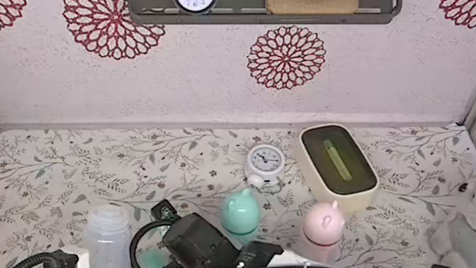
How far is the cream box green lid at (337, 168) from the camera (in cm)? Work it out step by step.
Edges: (299, 168), (375, 168)
Real size ≈ 15.2 cm
Size in pixels = 375 - 299 = 76 px
Focal length ≈ 530 px
Distance = focal length × real size / size in pixels = 530 × 15.2 / 76 = 106.0 cm
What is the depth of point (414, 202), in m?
1.10
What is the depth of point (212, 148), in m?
1.20
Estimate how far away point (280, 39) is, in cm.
111.6
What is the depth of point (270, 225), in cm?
107.1
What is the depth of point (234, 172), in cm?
115.7
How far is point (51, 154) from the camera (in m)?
1.19
